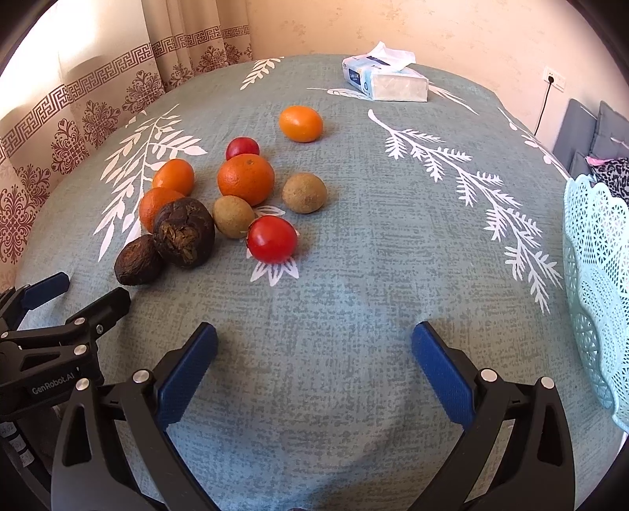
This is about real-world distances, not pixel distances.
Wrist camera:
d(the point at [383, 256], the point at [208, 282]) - 10cm
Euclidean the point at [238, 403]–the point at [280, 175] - 16cm
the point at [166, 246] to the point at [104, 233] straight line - 13cm
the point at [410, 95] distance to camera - 26cm
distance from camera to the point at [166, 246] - 12cm
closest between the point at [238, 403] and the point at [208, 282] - The point at [238, 403]
